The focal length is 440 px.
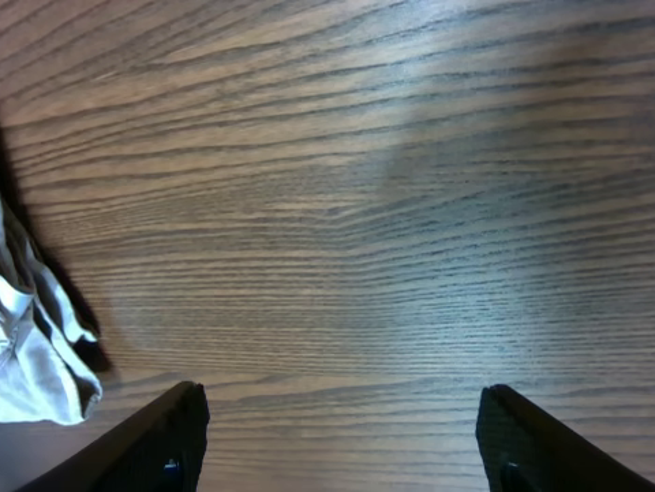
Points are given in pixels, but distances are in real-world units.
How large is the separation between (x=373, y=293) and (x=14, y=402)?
265 mm

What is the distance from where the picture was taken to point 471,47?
0.140m

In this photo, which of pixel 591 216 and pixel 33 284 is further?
pixel 33 284

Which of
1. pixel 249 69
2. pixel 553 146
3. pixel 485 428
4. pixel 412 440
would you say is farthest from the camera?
pixel 412 440

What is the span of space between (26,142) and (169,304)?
0.108m

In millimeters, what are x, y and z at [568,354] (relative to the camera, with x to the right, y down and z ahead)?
(99, 45, 178)

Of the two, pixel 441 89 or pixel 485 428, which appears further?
pixel 441 89

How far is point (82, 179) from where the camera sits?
0.224 m

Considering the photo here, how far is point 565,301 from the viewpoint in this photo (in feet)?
0.551

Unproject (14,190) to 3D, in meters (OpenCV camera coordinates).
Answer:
(-0.171, -0.030, 0.245)

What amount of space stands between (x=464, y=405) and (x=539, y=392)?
0.114ft

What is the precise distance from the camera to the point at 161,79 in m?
0.184

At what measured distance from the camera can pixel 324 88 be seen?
6.38 inches

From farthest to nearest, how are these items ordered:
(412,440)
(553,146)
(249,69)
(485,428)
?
(412,440)
(249,69)
(553,146)
(485,428)

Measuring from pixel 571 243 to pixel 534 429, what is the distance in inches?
4.26

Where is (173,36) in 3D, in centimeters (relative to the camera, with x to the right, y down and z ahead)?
(-5.9, -8.1, 17.3)

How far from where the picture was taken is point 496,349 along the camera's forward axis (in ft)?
0.619

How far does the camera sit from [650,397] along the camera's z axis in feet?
0.571

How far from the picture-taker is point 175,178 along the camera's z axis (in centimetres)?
20.4

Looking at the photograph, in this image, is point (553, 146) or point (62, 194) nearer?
point (553, 146)

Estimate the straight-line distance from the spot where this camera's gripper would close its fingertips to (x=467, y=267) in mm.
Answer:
100

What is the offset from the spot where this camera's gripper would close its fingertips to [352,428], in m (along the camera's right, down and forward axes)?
(0.011, 0.066, 0.148)

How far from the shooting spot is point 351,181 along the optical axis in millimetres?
175

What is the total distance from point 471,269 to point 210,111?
12.4 centimetres

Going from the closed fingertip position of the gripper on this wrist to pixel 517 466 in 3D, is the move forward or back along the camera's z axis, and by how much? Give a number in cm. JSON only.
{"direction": "back", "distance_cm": 2.0}

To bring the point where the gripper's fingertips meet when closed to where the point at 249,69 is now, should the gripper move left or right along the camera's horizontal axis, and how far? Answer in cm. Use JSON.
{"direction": "left", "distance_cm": 3.2}

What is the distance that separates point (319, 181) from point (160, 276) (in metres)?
0.112
